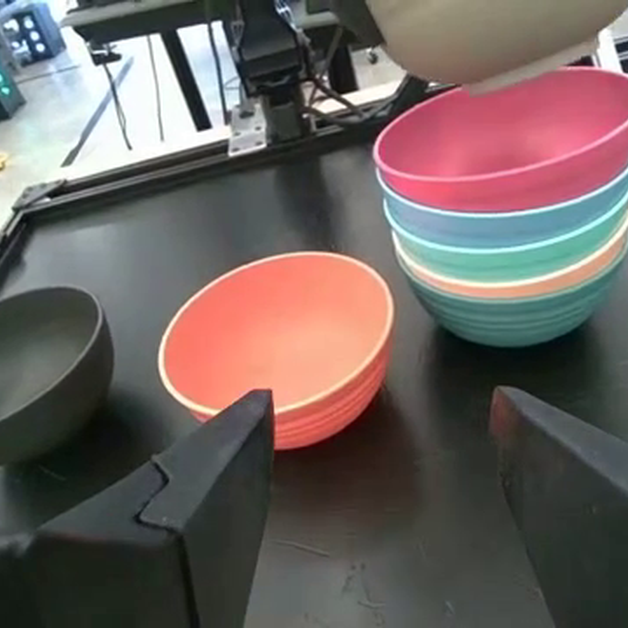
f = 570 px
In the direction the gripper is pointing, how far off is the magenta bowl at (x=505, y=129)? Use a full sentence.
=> The remaining forward travel before the fingers are even with the magenta bowl at (x=505, y=129) is 31.6 centimeters.
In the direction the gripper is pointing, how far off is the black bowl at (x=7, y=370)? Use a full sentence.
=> The remaining forward travel before the fingers are even with the black bowl at (x=7, y=370) is 30.5 centimeters.
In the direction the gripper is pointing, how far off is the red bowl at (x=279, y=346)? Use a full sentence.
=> The remaining forward travel before the fingers are even with the red bowl at (x=279, y=346) is 28.7 centimeters.
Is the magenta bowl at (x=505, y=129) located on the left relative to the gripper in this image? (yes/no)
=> No
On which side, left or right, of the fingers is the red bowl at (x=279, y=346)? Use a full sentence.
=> To bring the tool in line with the red bowl at (x=279, y=346), nudge it left.
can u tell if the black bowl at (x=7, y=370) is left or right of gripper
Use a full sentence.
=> In the photo, the black bowl at (x=7, y=370) is found to the left of the gripper.
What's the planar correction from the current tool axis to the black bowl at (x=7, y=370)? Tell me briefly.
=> Shift 26.9 centimeters to the left and 13.3 centimeters down.
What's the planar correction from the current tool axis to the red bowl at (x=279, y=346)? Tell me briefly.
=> It's 5.1 centimeters to the left and 10.4 centimeters down.
